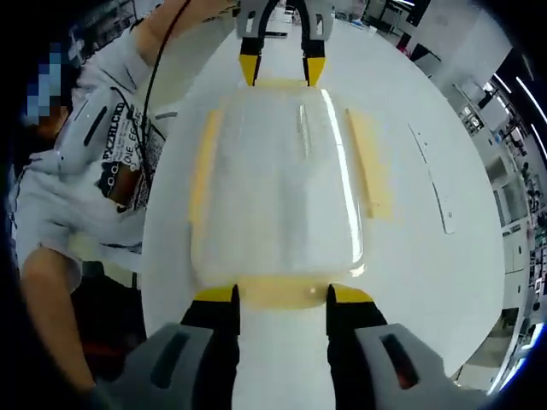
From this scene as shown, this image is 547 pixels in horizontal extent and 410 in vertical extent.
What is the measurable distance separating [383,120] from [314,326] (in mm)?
442

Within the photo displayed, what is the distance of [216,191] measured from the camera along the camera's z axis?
180mm

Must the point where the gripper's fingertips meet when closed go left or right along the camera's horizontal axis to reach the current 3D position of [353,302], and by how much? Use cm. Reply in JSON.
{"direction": "right", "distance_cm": 2.5}

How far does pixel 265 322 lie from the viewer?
7.64 inches

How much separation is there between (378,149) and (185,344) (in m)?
0.381

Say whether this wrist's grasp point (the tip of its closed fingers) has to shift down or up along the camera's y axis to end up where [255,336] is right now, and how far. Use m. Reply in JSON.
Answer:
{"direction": "down", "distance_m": 0.107}

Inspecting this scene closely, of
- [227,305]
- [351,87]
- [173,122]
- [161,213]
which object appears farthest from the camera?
[351,87]

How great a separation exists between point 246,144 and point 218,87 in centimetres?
25.3

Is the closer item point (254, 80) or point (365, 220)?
point (254, 80)

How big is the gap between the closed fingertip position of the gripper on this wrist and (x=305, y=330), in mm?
125

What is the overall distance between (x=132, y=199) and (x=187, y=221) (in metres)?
0.210

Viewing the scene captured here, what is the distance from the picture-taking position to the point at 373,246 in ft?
0.794

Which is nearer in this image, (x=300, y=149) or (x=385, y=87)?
(x=300, y=149)

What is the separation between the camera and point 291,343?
0.186 m

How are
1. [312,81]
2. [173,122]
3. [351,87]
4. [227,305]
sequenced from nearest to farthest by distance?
1. [227,305]
2. [312,81]
3. [173,122]
4. [351,87]

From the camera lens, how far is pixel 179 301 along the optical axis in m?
0.188

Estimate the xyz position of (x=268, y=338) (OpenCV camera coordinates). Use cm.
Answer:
(-1.9, 16.7, 18.7)

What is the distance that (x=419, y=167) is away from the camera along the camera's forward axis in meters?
0.312

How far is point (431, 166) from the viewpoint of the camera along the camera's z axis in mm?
323

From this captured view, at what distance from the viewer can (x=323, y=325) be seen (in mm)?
198

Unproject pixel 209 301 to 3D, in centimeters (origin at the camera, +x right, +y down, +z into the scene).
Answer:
(-3.9, 5.0, 8.2)

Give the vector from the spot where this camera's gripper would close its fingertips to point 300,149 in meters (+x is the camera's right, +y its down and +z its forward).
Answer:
(0.009, -0.127, 0.082)

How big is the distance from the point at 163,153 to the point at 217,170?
16.2 cm

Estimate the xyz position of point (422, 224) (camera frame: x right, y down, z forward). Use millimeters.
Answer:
(262, 30, 266)

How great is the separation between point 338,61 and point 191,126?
20.63 inches

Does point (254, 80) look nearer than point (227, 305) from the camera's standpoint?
No

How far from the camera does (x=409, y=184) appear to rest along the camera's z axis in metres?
0.291
